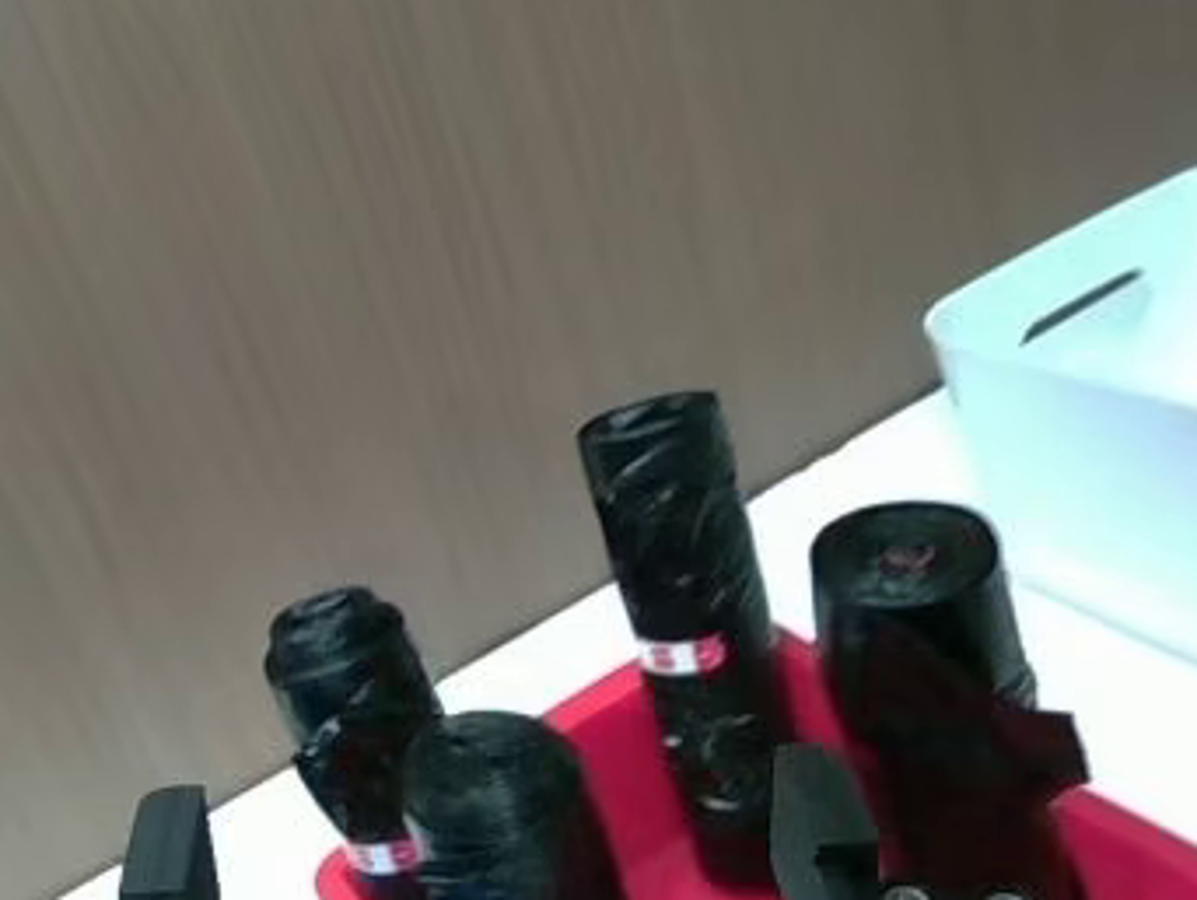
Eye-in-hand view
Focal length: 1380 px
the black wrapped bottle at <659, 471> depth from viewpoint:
41 centimeters
